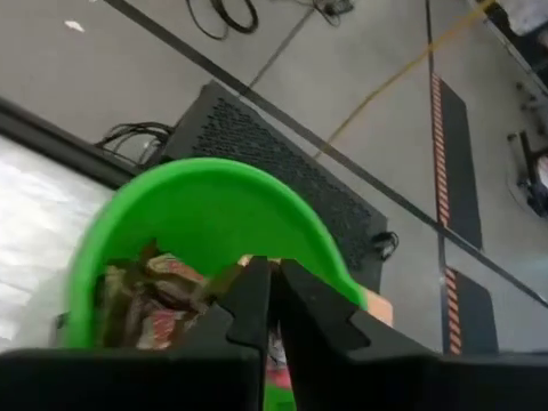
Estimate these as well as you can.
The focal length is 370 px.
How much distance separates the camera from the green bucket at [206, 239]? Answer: Approximately 256 millimetres.
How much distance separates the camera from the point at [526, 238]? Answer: Approximately 3016 millimetres.
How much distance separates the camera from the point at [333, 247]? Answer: Approximately 243 millimetres.
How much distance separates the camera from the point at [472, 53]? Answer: Approximately 3875 millimetres.
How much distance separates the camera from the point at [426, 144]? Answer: Approximately 2555 millimetres.
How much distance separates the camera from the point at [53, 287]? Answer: Approximately 249 millimetres.
